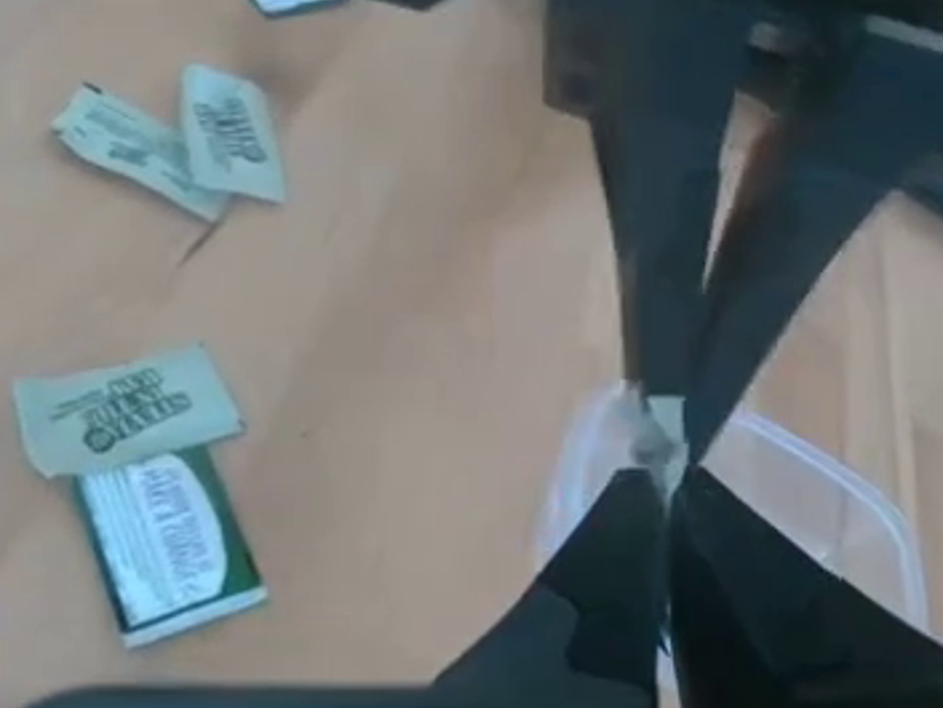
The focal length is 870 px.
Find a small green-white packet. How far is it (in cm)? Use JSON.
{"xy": [180, 575], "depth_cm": 25.0}
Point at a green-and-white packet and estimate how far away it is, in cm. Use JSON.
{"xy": [102, 126], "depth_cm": 30.9}
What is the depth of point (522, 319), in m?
0.361
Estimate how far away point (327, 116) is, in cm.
36.5
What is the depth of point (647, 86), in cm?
13.6
